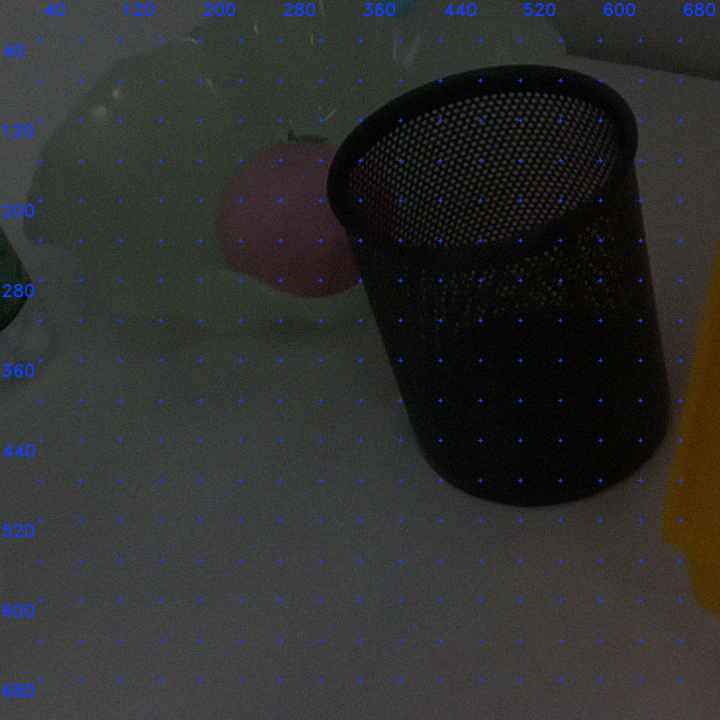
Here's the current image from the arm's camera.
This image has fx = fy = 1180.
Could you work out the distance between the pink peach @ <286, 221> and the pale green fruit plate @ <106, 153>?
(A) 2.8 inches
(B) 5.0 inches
(B) 5.0 inches
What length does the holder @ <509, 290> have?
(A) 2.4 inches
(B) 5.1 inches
(B) 5.1 inches
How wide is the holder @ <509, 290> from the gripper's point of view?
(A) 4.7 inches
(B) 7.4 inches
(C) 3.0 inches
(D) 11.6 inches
(C) 3.0 inches
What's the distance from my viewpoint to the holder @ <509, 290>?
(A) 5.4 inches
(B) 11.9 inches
(B) 11.9 inches
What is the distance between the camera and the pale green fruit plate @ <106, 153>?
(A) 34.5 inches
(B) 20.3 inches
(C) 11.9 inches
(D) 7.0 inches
(B) 20.3 inches
